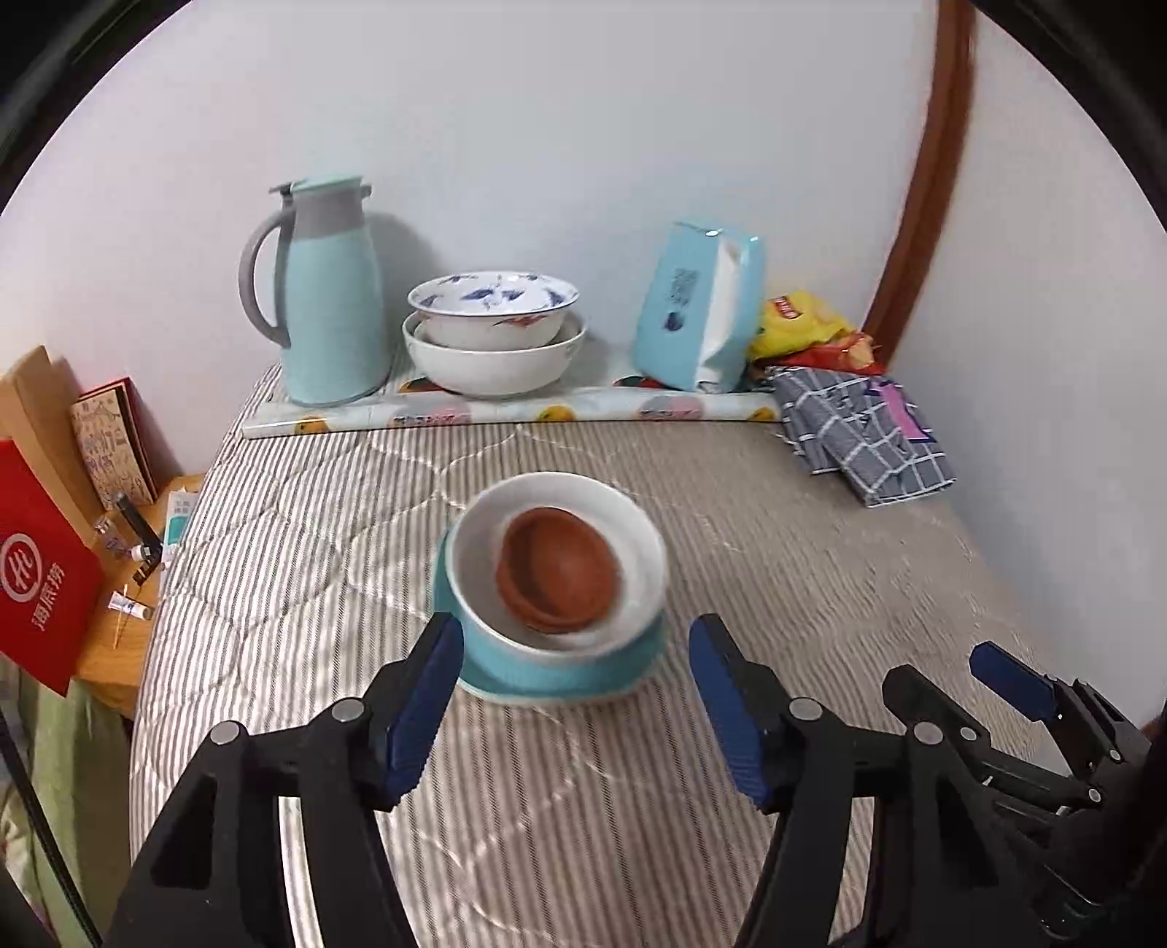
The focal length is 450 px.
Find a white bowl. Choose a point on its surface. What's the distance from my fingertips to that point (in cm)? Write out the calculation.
Where the fingertips would meet: pixel (575, 622), depth ≈ 13.1 cm
White bowl: pixel (642, 555), depth ≈ 26.7 cm
Ahead = object depth - fingertip depth = 26.7 - 13.1 = 13.6 cm
Right of the fingertips ≈ 4.0 cm
Down from the fingertips ≈ -0.5 cm
Total distance = √(ahead² + right² + down²) = √(13.6² + 4.0² + (-0.5)²) = 14.2 cm
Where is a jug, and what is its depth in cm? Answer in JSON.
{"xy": [327, 293], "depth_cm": 34.9}
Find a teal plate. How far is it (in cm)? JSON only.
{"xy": [561, 675], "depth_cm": 24.0}
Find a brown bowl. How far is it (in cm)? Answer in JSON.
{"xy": [559, 576], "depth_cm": 26.5}
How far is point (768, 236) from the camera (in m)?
0.531
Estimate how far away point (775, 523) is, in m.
0.394
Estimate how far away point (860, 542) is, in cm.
39.3
